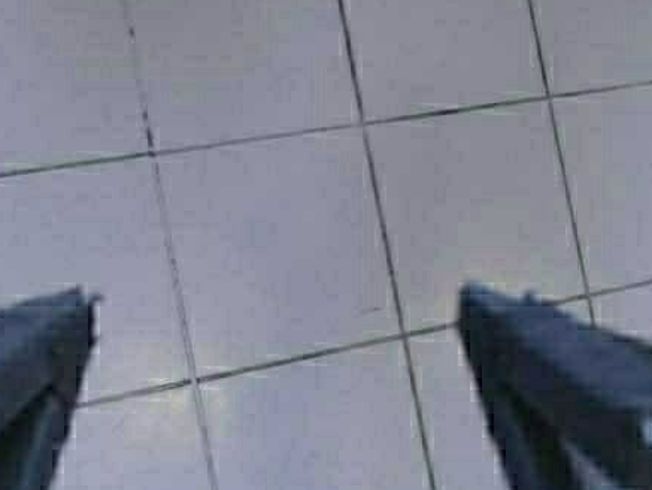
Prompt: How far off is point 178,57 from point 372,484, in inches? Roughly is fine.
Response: 24in

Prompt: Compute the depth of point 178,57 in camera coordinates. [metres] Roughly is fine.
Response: 1.26m

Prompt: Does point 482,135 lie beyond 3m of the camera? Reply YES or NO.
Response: NO

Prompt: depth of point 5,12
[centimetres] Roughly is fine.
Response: 120cm

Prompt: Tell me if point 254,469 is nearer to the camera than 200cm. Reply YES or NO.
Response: YES

